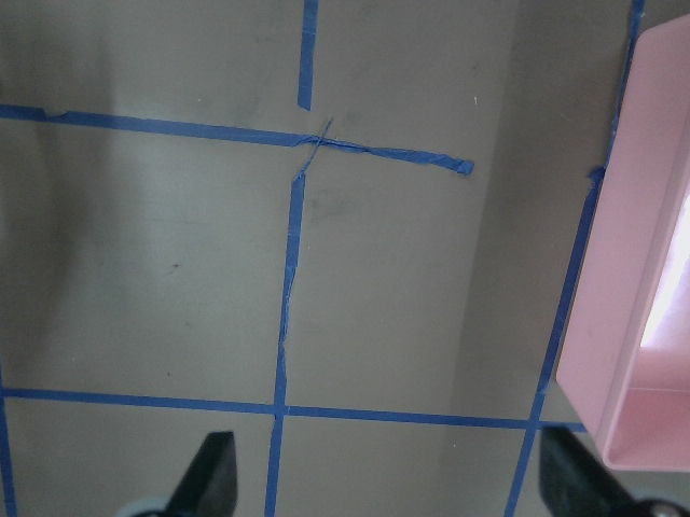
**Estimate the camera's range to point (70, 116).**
About 36.6 centimeters

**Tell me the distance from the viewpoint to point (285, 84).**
About 36.7 centimeters

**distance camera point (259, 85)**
About 36.7 centimeters

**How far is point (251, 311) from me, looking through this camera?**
About 41.8 centimeters

